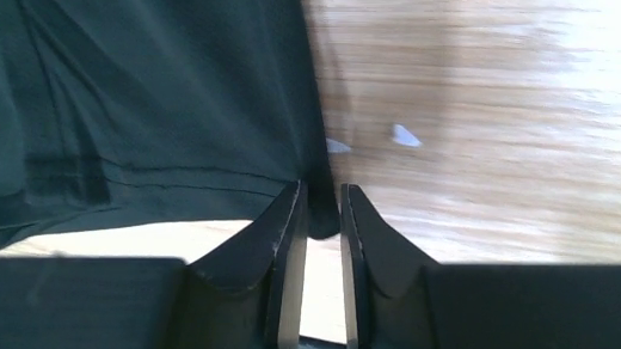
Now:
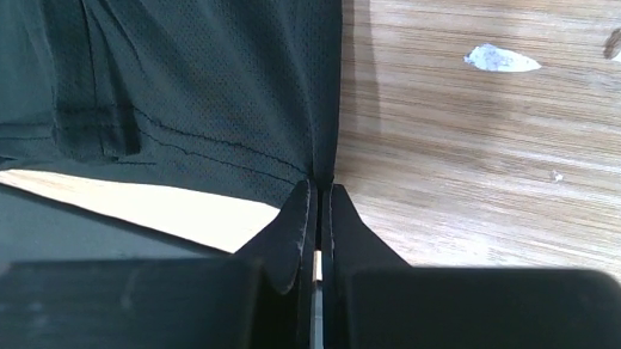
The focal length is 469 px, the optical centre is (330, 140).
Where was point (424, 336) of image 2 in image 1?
on the gripper
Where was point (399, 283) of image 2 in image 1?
on the gripper
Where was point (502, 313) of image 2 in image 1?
on the gripper
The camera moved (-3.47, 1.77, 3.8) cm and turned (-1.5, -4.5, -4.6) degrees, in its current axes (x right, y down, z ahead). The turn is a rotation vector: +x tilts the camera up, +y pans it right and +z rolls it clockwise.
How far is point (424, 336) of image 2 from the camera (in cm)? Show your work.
Match in image 1: it moves with the camera, so can't triangulate
Depth by eye ≈ 3.2 cm
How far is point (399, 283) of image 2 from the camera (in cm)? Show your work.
Match in image 1: it moves with the camera, so can't triangulate
Depth by eye ≈ 3.4 cm
